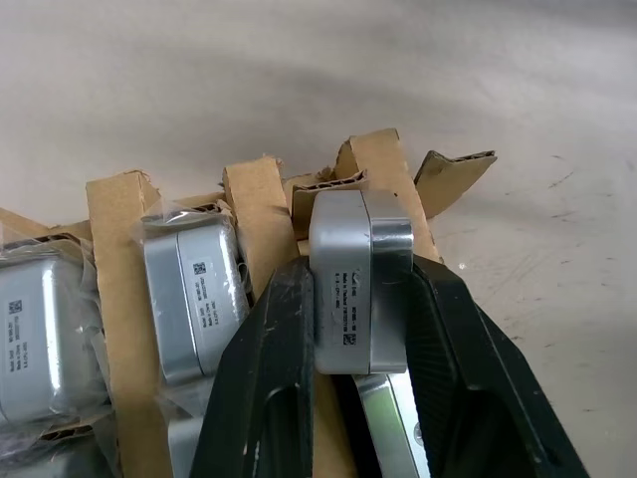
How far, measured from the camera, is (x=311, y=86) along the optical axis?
0.18 m

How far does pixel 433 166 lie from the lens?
12.6 cm

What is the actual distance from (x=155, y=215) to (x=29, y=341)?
0.04 m

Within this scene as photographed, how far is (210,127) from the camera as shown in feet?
0.55

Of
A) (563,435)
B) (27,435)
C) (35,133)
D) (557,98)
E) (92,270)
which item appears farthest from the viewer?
(557,98)

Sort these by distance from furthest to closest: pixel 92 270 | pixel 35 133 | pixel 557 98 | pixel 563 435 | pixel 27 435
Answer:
pixel 557 98, pixel 35 133, pixel 92 270, pixel 27 435, pixel 563 435

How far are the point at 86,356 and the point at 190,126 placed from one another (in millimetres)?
103

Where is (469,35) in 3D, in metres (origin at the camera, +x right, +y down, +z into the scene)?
(0.076, -0.106, 0.197)

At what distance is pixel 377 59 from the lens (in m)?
0.19

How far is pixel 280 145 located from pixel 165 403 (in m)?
0.11

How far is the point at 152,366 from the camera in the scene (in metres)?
0.10

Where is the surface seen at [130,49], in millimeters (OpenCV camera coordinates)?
(-86, -88, 176)

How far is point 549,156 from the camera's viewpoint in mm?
180

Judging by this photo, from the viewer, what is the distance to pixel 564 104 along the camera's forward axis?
0.626ft

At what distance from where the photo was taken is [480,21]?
0.20 m

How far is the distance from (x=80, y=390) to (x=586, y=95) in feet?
0.80

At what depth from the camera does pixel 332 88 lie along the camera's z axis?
179 mm

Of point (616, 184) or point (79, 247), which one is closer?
point (79, 247)

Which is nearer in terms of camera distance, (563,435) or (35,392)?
(563,435)

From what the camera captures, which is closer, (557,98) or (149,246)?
(149,246)

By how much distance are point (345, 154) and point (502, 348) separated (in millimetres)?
90

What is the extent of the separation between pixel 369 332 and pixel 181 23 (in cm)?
17.3

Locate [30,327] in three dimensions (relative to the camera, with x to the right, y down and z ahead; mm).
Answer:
(-72, 21, 96)
